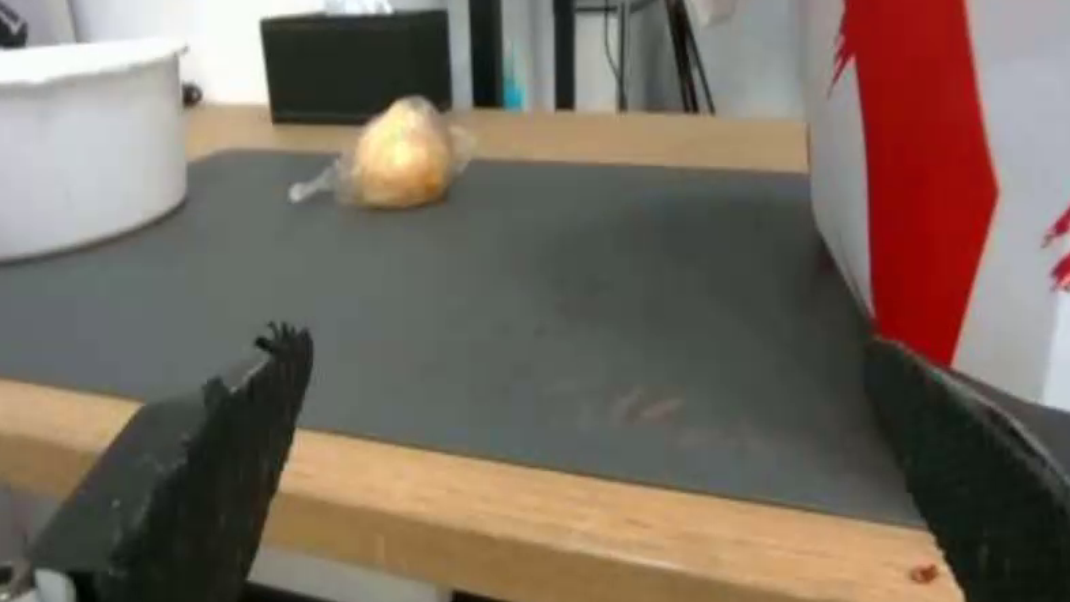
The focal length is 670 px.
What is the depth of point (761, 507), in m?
0.249
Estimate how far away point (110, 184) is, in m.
0.466
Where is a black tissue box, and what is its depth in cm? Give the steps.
Pixel: (336, 67)
Edge pixels: (265, 71), (449, 65)
Size in the image = sqrt((449 - 265)**2 + (71 - 65)**2) = 184 px
True size ~ 22.8 cm
Depth = focal length * true size / size in the image = 670 * 22.8 / 184 = 83.0 cm
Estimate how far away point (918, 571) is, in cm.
22.4
